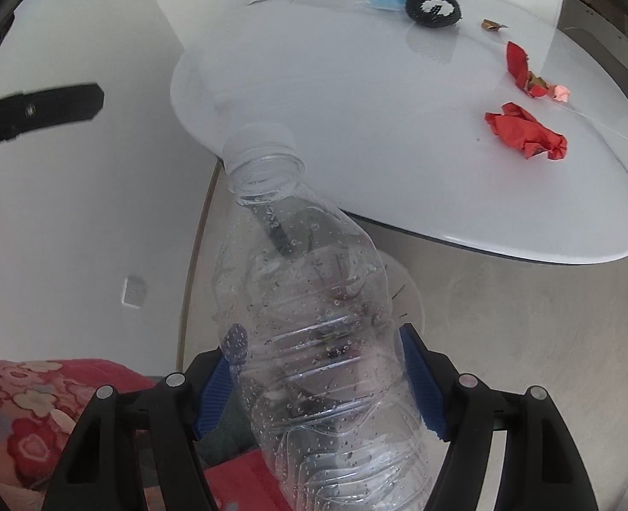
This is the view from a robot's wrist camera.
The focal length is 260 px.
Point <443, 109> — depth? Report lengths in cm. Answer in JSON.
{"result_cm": 22.5}

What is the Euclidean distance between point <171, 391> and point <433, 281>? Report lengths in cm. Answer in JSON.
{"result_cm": 94.2}

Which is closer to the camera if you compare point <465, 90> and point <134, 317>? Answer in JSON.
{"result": "point <465, 90>"}

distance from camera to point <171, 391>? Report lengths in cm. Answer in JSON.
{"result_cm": 6.5}

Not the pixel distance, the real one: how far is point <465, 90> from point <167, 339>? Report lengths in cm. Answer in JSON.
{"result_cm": 119.4}

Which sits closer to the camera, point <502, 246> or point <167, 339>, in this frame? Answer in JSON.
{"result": "point <502, 246>"}

